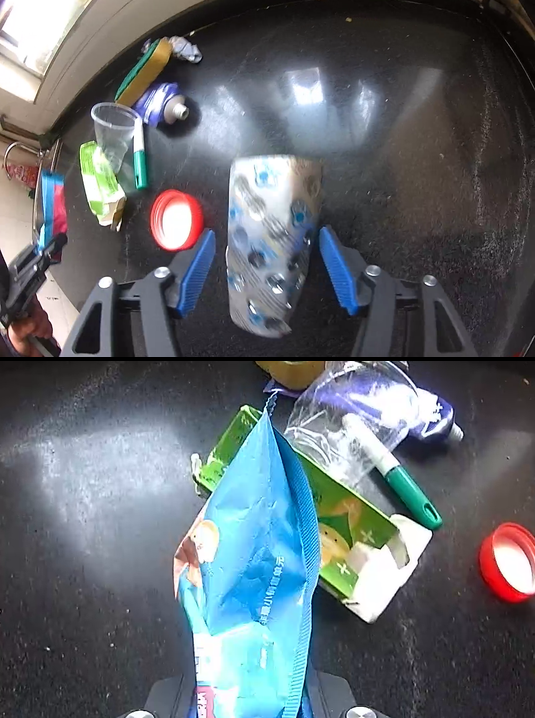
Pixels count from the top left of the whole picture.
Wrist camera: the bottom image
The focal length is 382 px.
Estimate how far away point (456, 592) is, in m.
0.204
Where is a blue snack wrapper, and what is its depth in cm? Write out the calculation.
Location: (250, 584)
Edges: (192, 644), (308, 655)
Size in the image = √((308 − 192)² + (655 − 644)²) = 117 px
Real size ≈ 3.0 cm
Depth = focal length × real size ÷ size in the image = 382 × 3.0 ÷ 117 = 9.8 cm
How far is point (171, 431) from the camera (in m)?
0.242
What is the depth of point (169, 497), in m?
0.220
